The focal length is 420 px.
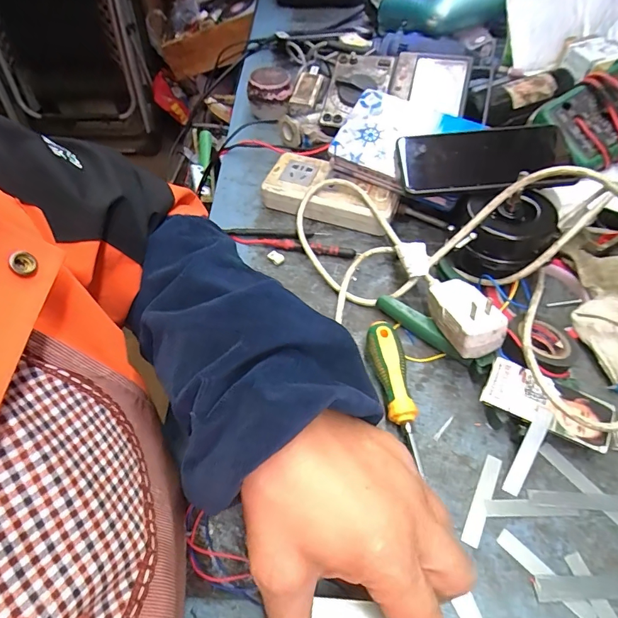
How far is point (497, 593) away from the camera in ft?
0.90

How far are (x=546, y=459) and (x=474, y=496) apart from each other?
0.07 m

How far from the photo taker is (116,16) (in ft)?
5.04

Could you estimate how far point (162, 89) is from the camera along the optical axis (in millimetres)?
1781

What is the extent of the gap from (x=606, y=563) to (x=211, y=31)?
1311mm

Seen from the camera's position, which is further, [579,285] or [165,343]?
[579,285]

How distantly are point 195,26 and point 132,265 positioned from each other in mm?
1124

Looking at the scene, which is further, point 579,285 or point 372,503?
point 579,285

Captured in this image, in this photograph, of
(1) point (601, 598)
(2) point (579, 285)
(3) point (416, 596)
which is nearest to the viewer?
(3) point (416, 596)

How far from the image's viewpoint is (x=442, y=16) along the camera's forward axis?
0.61m

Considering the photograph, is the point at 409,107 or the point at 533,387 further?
the point at 409,107

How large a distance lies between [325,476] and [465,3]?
664 mm

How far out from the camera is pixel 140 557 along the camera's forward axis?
0.20m

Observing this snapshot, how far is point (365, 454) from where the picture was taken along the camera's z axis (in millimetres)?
221

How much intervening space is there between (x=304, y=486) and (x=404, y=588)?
0.200 feet

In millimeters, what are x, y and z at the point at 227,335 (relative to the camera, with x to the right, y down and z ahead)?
(-45, 15, 231)

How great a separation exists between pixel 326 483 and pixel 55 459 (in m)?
0.12

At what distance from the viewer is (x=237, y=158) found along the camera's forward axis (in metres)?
0.56

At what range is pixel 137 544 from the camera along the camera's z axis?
0.20 metres

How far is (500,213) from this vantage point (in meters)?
0.39

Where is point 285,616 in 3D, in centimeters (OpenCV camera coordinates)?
(-1.2, 15.3, 20.8)

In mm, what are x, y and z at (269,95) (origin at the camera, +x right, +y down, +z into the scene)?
(-52, -282, 555)

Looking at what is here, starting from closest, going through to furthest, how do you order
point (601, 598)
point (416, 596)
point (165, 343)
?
point (416, 596) → point (165, 343) → point (601, 598)
